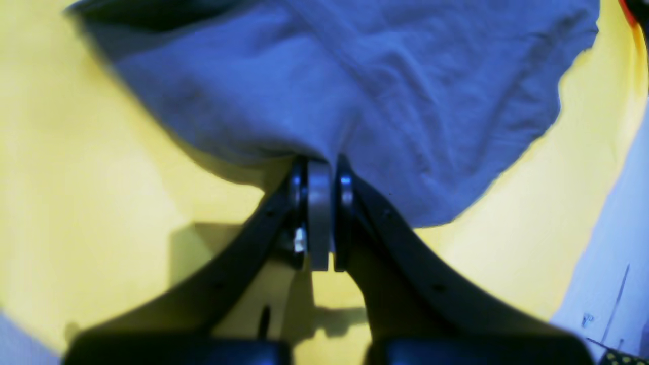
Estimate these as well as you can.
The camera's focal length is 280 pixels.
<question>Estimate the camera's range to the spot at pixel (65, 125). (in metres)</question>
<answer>approximately 0.123 m</answer>
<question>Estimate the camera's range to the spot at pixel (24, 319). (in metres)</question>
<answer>approximately 0.122 m</answer>
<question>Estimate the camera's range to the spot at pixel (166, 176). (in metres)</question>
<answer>approximately 0.141 m</answer>
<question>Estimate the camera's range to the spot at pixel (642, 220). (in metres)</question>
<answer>approximately 0.406 m</answer>
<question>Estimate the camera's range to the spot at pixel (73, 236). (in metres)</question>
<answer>approximately 0.127 m</answer>
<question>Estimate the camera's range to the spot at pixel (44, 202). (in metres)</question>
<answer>approximately 0.122 m</answer>
